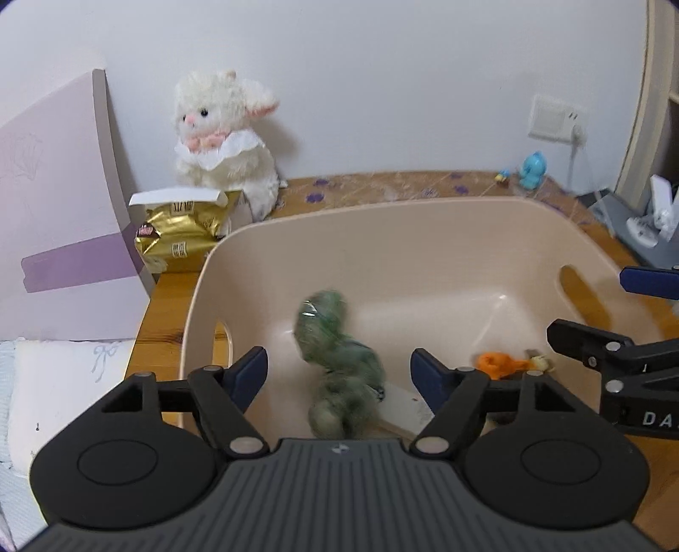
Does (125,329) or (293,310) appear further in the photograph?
(125,329)

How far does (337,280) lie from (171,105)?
41.8cm

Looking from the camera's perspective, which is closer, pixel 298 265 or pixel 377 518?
pixel 377 518

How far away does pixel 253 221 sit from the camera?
1.412 ft

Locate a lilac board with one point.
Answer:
(55,212)

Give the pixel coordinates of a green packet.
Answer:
(339, 361)

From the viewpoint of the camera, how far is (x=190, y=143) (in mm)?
368

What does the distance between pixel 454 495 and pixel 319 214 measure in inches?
8.34

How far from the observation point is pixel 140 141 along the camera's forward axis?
17.21 inches

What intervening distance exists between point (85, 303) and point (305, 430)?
579 mm

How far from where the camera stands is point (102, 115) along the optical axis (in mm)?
357

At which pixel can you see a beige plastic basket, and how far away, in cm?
(424, 221), 25.3 cm

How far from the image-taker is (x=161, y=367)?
0.271 m

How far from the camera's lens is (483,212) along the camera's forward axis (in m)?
0.256

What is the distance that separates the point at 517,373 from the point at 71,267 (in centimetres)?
71.4

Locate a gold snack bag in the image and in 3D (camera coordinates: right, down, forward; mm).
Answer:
(183, 242), at (-189, -42, 347)

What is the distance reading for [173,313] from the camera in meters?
0.323

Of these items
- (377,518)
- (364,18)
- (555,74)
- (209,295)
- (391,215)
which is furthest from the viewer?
(555,74)

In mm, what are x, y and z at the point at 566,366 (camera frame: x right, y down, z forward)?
(207, 81, 230)

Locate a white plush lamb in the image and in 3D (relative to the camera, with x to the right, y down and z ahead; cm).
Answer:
(224, 136), at (-15.6, -18.9, 37.6)

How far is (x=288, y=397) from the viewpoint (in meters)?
0.250

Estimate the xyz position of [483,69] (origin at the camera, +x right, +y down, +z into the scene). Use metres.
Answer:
(0.254, -0.369, 0.435)
